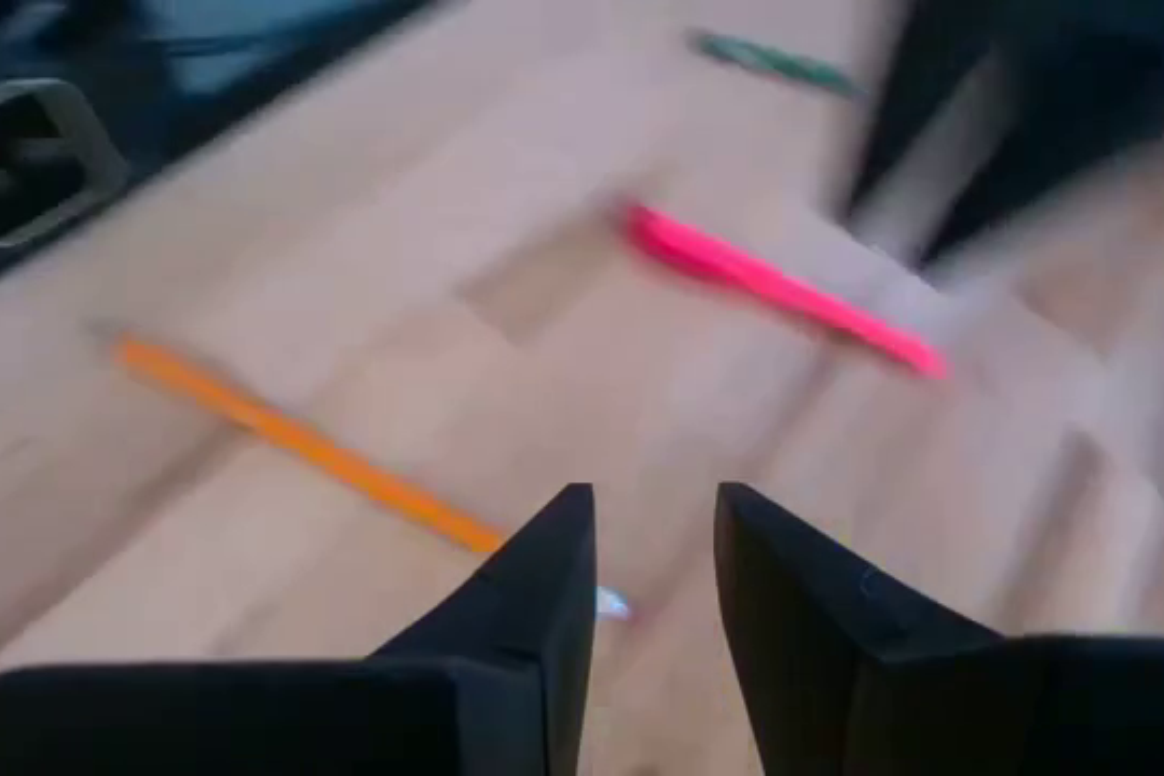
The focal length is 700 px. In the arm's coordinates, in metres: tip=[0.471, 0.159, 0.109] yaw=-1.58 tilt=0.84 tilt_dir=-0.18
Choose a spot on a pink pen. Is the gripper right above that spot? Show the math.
Pink pen: at (688, 248)
Spot straight below the gripper: (555, 620)
Offset right in the picture ≈ 0.045 m
Offset up in the picture ≈ 0.133 m
Picture right, in the arm's axes = (cos(yaw), sin(yaw)) = (cos(-1.58), sin(-1.58)) = (-0.009, -1.000)
Picture up, in the arm's axes = (-sin(yaw), cos(yaw)) = (1.000, -0.009)
Move = offset right × picture right + offset up × picture up = 0.045 × (-0.009, -1.000) + 0.133 × (1.000, -0.009) = (0.133, -0.046) m
New position = tip + move = (0.471, 0.159) + (0.133, -0.046) = (0.604, 0.113) m
Length of the move = √(0.133² + (-0.046)²) = 0.141 m
Lined up (within 0.02 m)? 0.141 ≥ 0.02, so no
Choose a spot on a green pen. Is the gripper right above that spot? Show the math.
Green pen: at (731, 50)
Spot straight below the gripper: (555, 620)
Offset right in the picture ≈ 0.075 m
Offset up in the picture ≈ 0.254 m
Picture right, in the arm's axes = (cos(yaw), sin(yaw)) = (cos(-1.58), sin(-1.58)) = (-0.009, -1.000)
Picture up, in the arm's axes = (-sin(yaw), cos(yaw)) = (1.000, -0.009)
Move = offset right × picture right + offset up × picture up = 0.075 × (-0.009, -1.000) + 0.254 × (1.000, -0.009) = (0.253, -0.077) m
New position = tip + move = (0.471, 0.159) + (0.253, -0.077) = (0.724, 0.082) m
Length of the move = √(0.253² + (-0.077)²) = 0.264 m
Lined up (within 0.02 m)? 0.264 ≥ 0.02, so no
